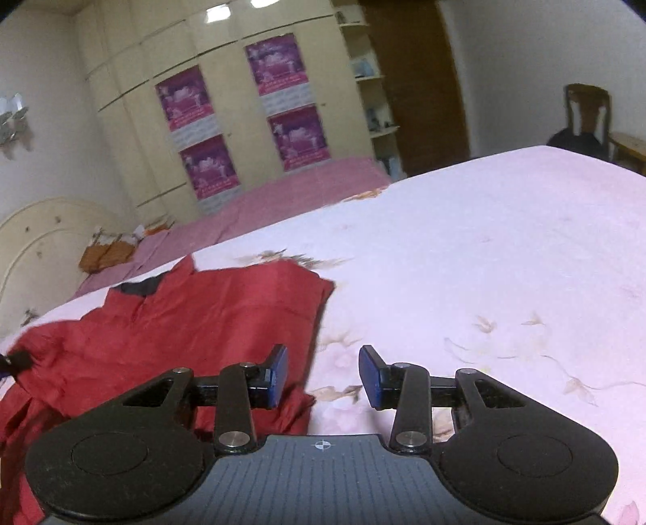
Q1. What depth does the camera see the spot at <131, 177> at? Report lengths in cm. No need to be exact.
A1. 204 cm

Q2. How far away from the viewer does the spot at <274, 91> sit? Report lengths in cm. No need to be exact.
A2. 190 cm

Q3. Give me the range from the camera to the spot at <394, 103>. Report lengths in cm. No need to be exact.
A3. 241 cm

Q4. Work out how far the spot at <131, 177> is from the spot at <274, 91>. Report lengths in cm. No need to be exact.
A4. 135 cm

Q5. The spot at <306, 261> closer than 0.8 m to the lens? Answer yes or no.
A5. Yes

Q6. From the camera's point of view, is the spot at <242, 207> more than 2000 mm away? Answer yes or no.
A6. No

